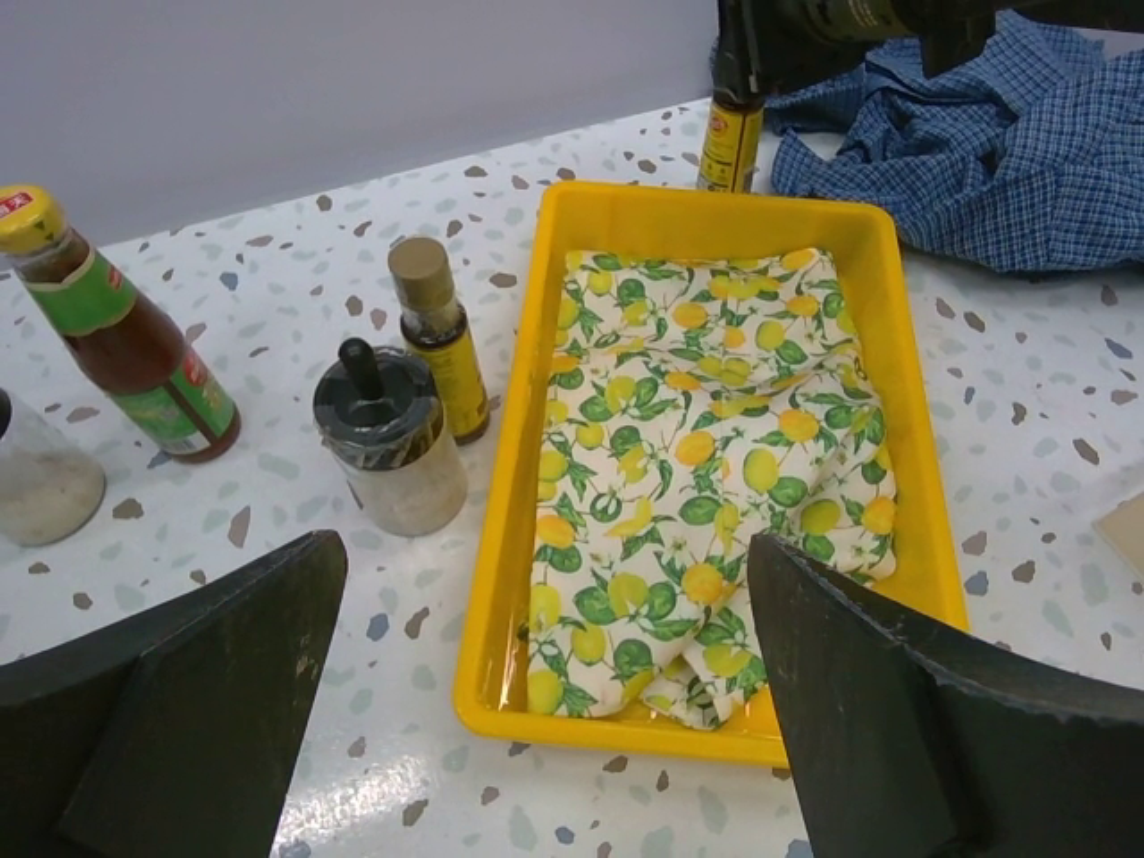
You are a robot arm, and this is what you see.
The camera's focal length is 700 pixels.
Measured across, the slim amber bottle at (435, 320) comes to 3.3 centimeters.
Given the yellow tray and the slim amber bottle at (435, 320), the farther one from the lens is the yellow tray.
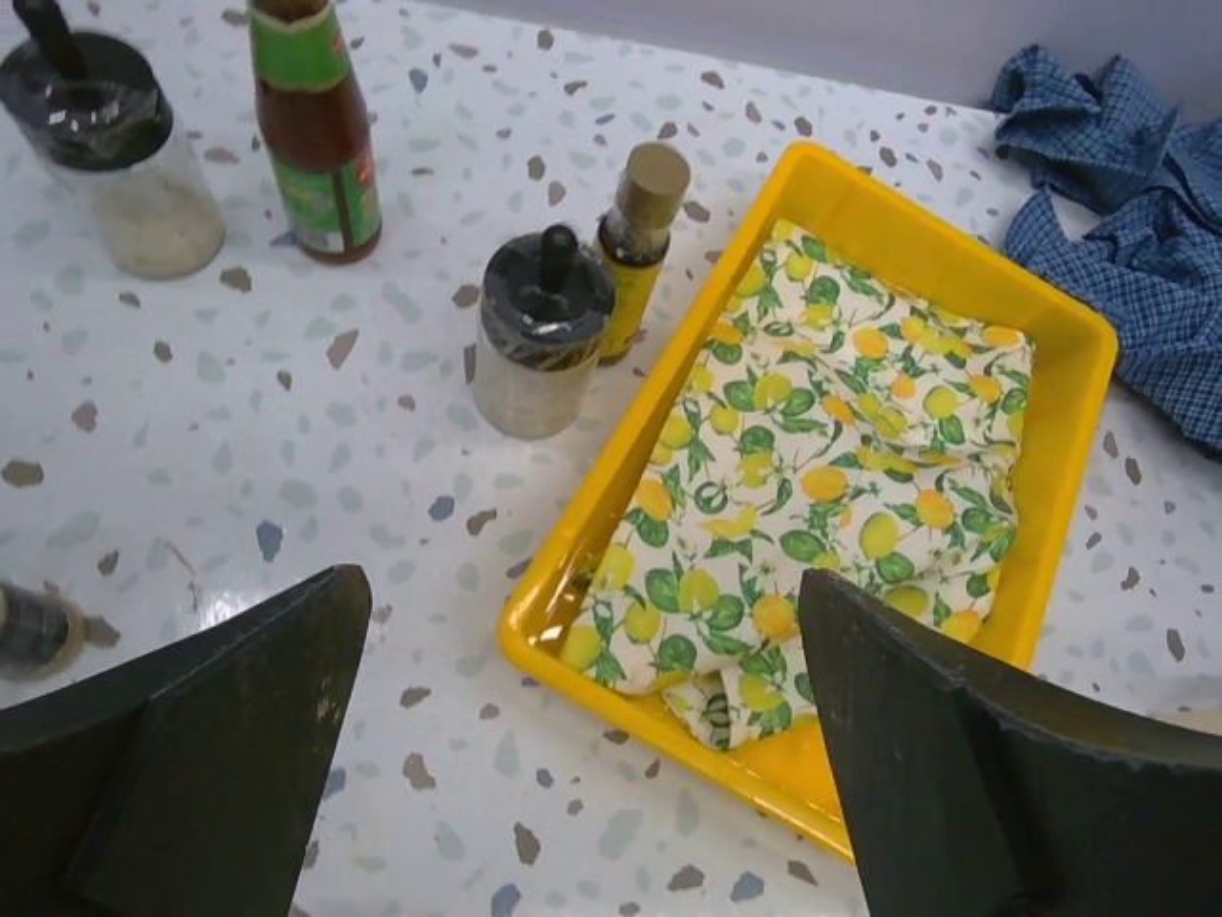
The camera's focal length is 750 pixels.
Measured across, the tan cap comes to 2.7 centimeters.
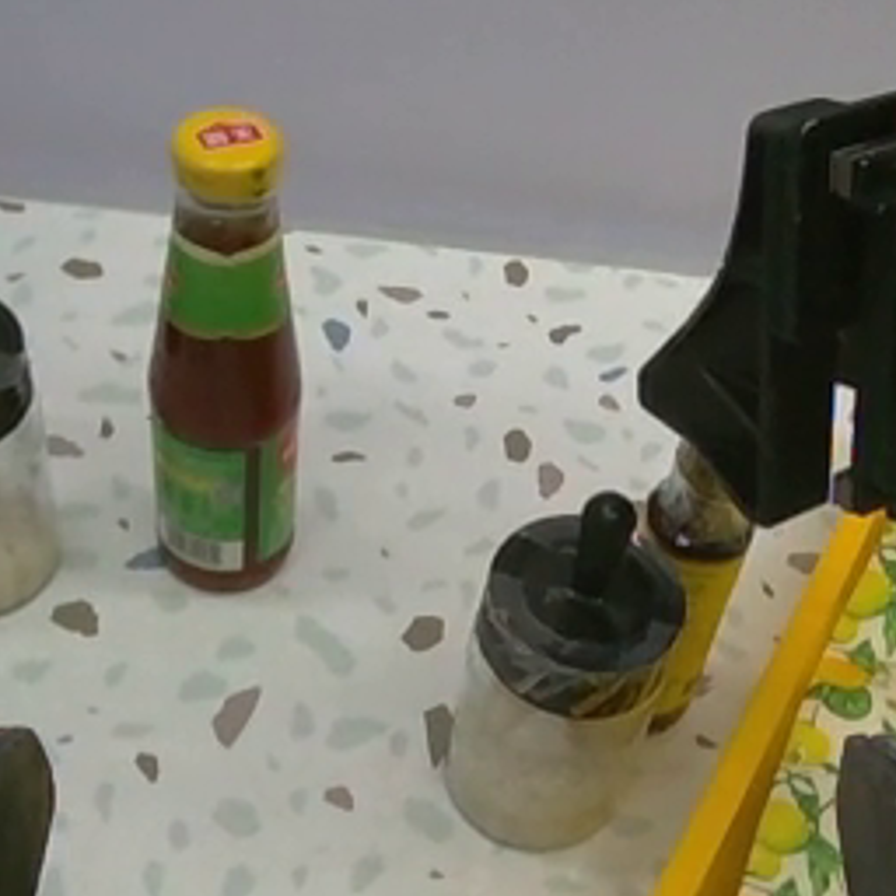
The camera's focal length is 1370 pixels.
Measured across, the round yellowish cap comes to 3.1 centimeters.
